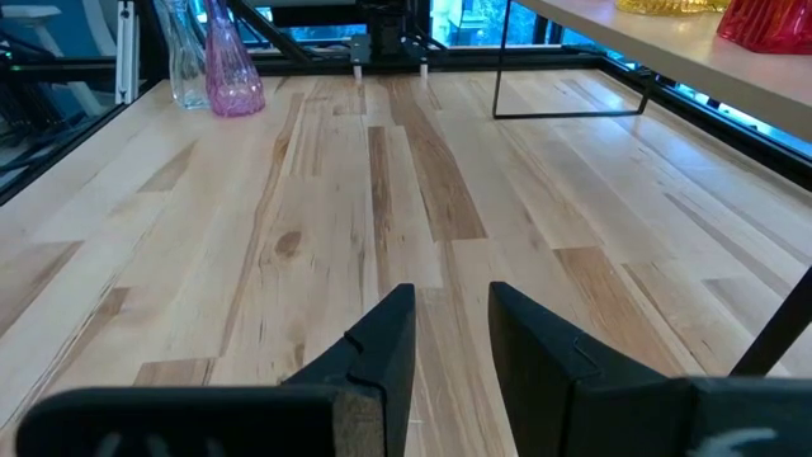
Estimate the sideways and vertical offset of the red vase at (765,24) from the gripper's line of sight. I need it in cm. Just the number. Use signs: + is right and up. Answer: (17.1, 8.1)
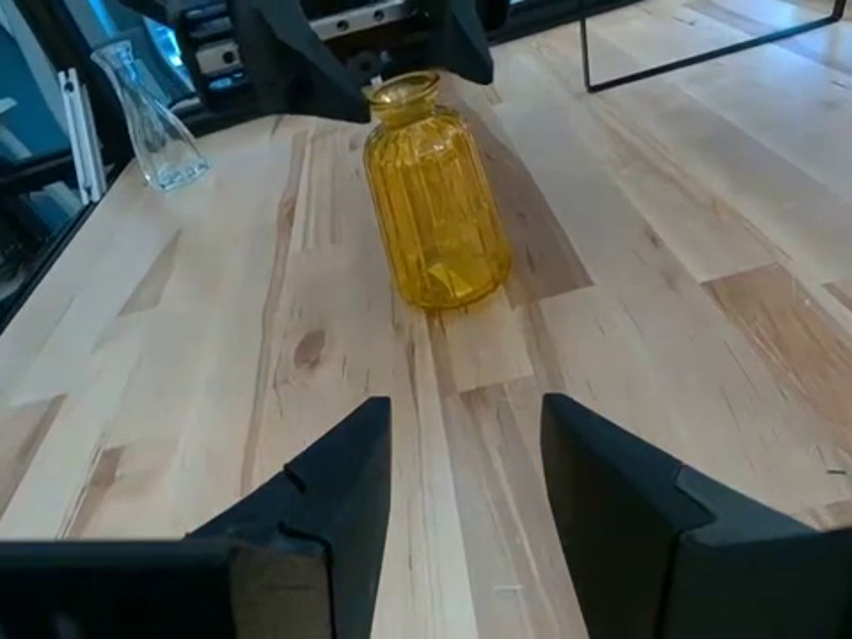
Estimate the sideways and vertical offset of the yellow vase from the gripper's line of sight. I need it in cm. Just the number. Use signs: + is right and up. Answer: (0.0, 0.9)
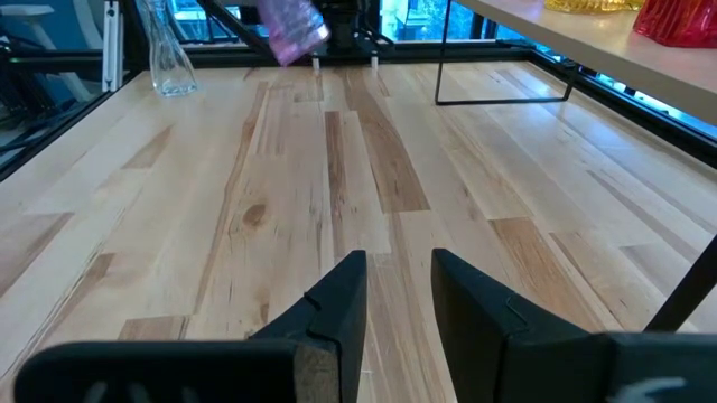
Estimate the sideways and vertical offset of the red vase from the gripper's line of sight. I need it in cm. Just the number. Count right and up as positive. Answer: (17.1, 8.1)
